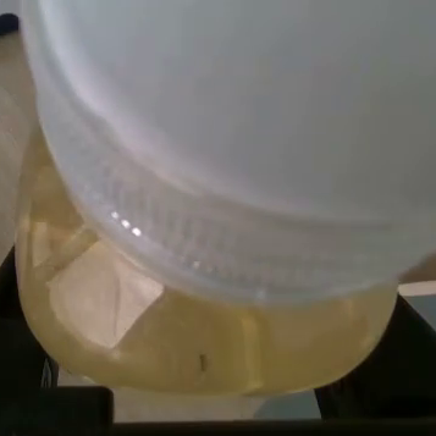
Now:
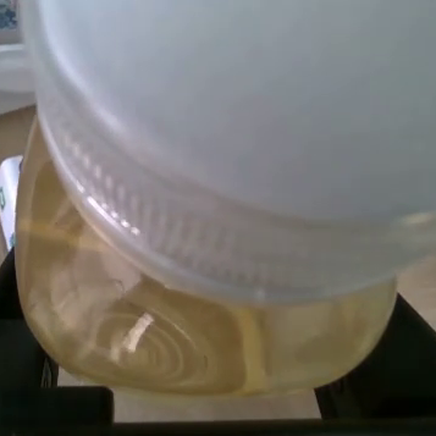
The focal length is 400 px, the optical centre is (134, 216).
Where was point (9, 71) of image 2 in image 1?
out of view
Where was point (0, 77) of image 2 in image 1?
out of view
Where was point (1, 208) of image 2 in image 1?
out of view
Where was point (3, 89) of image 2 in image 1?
out of view
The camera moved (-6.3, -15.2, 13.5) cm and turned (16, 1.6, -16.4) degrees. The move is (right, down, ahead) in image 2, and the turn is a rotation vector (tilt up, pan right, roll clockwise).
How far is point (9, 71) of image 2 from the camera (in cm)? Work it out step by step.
In image 1: out of view, so can't triangulate
Depth ≈ 32.9 cm
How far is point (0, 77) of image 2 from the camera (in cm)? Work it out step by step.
In image 1: out of view, so can't triangulate
Depth ≈ 33.2 cm
